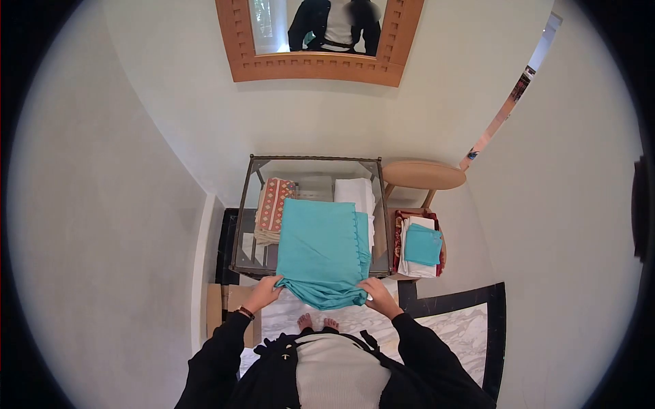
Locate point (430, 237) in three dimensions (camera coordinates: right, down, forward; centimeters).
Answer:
(51.6, 14.6, 96.0)

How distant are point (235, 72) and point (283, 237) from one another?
0.584 metres

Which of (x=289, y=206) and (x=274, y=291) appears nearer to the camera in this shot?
(x=274, y=291)

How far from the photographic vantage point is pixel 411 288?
4.723ft

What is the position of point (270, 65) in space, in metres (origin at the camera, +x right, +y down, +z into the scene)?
(-0.174, -0.441, 0.524)

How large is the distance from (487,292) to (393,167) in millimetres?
1691

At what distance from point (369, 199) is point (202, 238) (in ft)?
3.506

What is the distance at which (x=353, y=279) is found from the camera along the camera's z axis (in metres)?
0.619

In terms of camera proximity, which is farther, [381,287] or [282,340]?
[381,287]

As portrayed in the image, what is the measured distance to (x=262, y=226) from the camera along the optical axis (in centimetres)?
86.8

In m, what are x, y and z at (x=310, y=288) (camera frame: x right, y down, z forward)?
(-0.049, 0.227, 0.566)

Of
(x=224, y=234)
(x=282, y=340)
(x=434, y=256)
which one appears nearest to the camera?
(x=282, y=340)

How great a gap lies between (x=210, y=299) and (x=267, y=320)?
43.6 cm

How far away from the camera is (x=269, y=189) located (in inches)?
36.61

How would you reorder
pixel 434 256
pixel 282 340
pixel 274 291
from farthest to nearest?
pixel 434 256
pixel 274 291
pixel 282 340

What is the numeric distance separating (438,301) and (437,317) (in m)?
0.146

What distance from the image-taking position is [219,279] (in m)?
1.363

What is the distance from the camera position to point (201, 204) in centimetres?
124.1

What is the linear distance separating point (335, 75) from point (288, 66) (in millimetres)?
152

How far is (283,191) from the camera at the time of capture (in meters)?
0.938

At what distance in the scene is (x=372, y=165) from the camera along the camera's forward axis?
2.851 ft

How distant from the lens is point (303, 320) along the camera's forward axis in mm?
1294

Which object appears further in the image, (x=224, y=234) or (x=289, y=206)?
(x=224, y=234)
